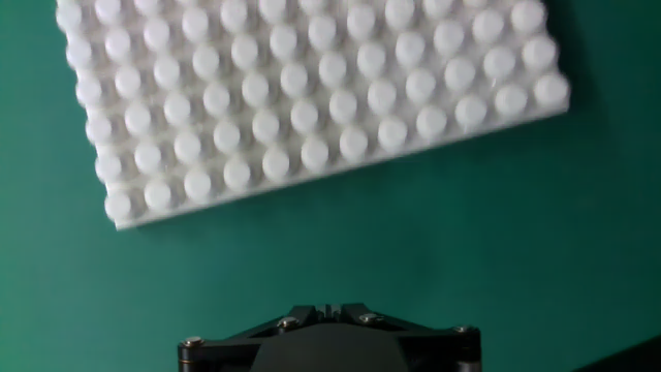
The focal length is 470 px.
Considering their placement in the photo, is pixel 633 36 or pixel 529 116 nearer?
pixel 529 116

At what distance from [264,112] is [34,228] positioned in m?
0.229

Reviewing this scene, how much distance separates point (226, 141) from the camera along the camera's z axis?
1.216 ft

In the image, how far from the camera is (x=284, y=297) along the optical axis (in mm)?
408

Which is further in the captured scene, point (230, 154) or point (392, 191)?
point (392, 191)

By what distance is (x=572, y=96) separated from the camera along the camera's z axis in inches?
16.08

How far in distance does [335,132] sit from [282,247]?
111mm

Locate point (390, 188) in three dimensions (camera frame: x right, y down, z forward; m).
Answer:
(0.049, -0.004, 0.408)

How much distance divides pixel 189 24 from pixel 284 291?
235 millimetres

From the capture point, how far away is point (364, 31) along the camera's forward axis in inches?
14.75

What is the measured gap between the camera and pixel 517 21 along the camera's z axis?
37.1cm

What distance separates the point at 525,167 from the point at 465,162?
52mm

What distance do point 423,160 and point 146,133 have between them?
0.761 feet

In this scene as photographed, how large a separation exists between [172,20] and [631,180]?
0.411 meters

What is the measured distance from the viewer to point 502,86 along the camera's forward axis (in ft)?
1.225

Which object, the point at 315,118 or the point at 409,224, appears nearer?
the point at 315,118

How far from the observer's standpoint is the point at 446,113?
375mm

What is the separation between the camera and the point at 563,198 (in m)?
0.408

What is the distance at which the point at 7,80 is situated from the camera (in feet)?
1.336

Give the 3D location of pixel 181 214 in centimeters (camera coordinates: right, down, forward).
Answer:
(-13.4, 1.9, 40.8)

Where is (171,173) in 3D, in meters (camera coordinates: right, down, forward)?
(-0.131, -0.016, 0.376)
